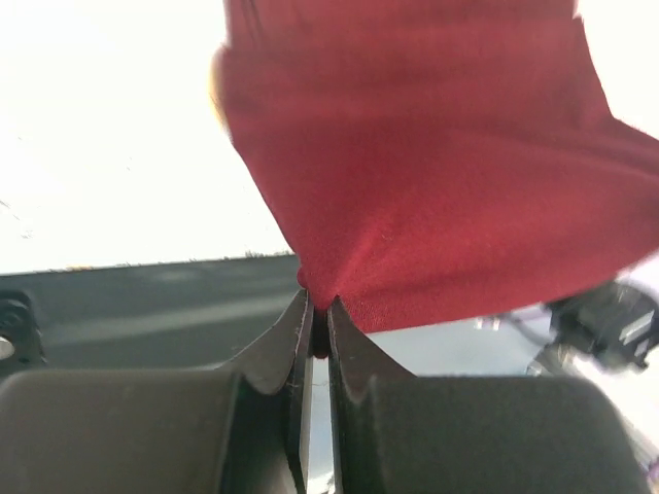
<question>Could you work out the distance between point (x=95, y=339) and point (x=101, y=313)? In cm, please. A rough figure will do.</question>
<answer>~3 cm</answer>
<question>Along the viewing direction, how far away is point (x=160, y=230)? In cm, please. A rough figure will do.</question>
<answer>~25 cm</answer>
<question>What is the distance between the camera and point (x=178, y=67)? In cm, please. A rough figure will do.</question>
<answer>~20 cm</answer>
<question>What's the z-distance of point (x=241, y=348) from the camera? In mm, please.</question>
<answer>~361 mm</answer>
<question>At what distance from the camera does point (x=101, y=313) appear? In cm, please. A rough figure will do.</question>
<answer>~27 cm</answer>
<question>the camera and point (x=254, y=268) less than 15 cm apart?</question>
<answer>no</answer>
